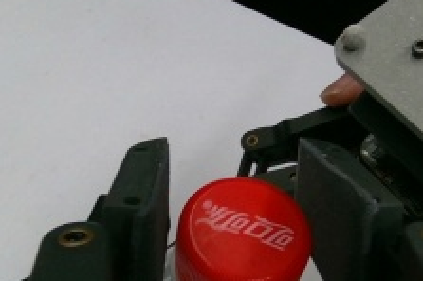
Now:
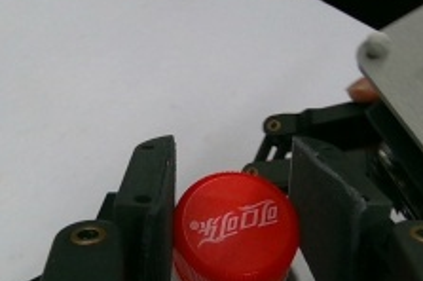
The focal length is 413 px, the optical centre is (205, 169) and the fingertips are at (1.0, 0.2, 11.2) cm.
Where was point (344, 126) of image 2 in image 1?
[323, 131]
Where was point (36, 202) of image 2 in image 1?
[9, 247]
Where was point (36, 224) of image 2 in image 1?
[11, 271]
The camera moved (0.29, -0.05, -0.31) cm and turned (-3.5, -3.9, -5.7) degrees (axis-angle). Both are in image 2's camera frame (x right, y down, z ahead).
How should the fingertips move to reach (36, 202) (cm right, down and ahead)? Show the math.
Same point in image 1: (9, 247)
Lens distortion: small
With the camera's turn undone = (9, 247) rotated by (3.5, 3.9, 5.7) degrees = (39, 202)
Parallax in x = 39 - 36 = 3 px, too small to triangulate
Estimated depth ≈ 29.7 cm
Right of the camera = (x - centre x) × depth / focal length = (36 - 205) × 29.7 / 413 = -12.2 cm
Down from the camera = (y - centre y) × depth / focal length = (202 - 169) × 29.7 / 413 = 2.4 cm
Offset = (right, down, depth) - fingertips = (-12.2, 2.4, 29.7) - (1.0, 0.2, 11.2) = (-13.2, 2.2, 18.5) cm
Is that point where the fingertips would close? no
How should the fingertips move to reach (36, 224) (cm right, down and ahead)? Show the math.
Same point in image 1: (11, 271)
Lens distortion: small
With the camera's turn undone = (11, 271) rotated by (3.5, 3.9, 5.7) degrees = (39, 225)
Parallax in x = 39 - 36 = 3 px, too small to triangulate
Estimated depth ≈ 28.8 cm
Right of the camera = (x - centre x) × depth / focal length = (36 - 205) × 28.8 / 413 = -11.8 cm
Down from the camera = (y - centre y) × depth / focal length = (224 - 169) × 28.8 / 413 = 3.8 cm
Offset = (right, down, depth) - fingertips = (-11.8, 3.8, 28.8) - (1.0, 0.2, 11.2) = (-12.8, 3.6, 17.6) cm
Is that point where the fingertips would close? no
